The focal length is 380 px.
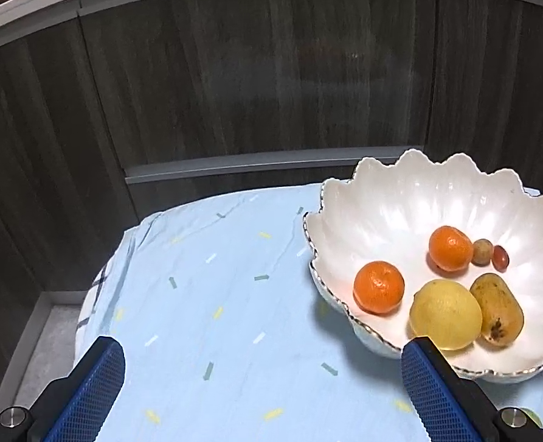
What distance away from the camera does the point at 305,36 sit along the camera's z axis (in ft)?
1.80

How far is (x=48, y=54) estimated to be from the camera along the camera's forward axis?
53.2 cm

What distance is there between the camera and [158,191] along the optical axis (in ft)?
2.36

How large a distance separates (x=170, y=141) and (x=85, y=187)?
220mm

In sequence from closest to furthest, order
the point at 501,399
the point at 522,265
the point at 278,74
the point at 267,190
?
the point at 501,399, the point at 522,265, the point at 267,190, the point at 278,74

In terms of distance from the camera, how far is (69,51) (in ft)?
1.75

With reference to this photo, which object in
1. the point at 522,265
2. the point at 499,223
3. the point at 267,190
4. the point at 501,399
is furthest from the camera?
the point at 267,190

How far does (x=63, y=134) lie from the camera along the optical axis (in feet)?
2.08

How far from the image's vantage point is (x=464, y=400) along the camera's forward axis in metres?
0.07

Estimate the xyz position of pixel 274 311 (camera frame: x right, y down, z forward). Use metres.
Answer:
(0.003, 0.082, 0.335)

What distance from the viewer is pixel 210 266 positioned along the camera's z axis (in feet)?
1.26

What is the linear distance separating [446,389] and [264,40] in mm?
580

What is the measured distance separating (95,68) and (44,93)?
0.12 meters

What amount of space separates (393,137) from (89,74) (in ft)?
1.84

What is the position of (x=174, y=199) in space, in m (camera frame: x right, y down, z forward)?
(-0.194, -0.044, 0.730)

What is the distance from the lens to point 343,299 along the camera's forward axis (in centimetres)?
29.5

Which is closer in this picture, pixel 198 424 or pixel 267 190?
pixel 198 424

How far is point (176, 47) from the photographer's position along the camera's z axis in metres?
0.55

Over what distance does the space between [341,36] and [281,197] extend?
0.29 meters

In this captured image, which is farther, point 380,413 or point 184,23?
point 184,23

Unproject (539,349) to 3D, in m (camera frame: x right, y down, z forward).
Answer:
(0.224, 0.103, 0.239)

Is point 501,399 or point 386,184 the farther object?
point 386,184

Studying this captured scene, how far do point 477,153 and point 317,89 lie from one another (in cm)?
35.6
